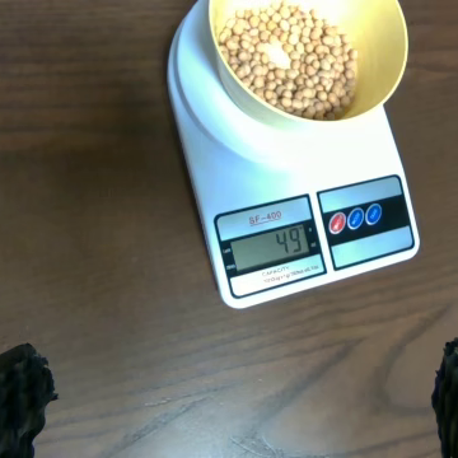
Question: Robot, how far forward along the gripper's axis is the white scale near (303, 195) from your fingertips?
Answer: The approach-axis offset between the TCP and the white scale near (303, 195) is 189 millimeters.

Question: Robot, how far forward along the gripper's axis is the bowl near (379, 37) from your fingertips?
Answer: The approach-axis offset between the TCP and the bowl near (379, 37) is 217 millimeters.

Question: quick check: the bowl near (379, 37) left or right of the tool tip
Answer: Compared with the jaws, the bowl near (379, 37) is off to the right.

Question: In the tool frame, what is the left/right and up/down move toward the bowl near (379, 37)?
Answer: The alignment correction needed for the bowl near (379, 37) in gripper coordinates is 85 millimeters to the right and 67 millimeters up.

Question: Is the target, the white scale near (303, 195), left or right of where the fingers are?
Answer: To line up with the white scale near (303, 195), the gripper must shift right.

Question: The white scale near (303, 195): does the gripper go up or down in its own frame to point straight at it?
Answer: To aim directly at the white scale near (303, 195), the end effector must shift, in its own frame, down.

